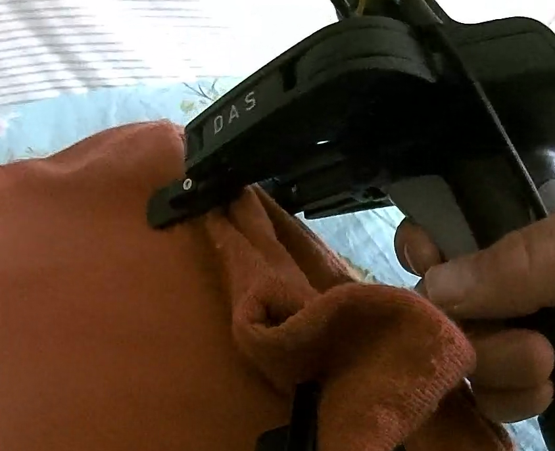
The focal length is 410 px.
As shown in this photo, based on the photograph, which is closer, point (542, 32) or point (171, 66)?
point (542, 32)

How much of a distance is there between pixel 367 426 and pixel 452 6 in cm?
68.4

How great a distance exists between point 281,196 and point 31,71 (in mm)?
341

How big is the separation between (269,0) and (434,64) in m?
0.407

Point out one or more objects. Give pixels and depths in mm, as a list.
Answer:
- rust-orange garment [62, 352]: 135 mm

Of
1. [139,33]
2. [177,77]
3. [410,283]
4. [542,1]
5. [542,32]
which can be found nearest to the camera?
[542,32]

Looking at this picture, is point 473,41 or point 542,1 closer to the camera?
point 473,41

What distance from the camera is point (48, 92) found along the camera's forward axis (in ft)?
1.201

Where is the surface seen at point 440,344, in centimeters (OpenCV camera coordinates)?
(3.6, 2.6, 8.1)

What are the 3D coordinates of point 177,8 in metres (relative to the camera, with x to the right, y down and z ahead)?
(-0.113, -0.237, 0.386)

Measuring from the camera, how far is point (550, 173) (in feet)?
0.332

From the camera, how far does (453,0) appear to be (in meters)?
0.554

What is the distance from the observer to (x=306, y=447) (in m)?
0.080

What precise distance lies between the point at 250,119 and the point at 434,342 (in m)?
0.073

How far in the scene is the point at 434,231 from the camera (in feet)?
0.393

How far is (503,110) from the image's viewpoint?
9.4cm

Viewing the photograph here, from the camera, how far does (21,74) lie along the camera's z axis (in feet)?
1.114

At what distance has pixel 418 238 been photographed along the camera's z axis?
0.124m
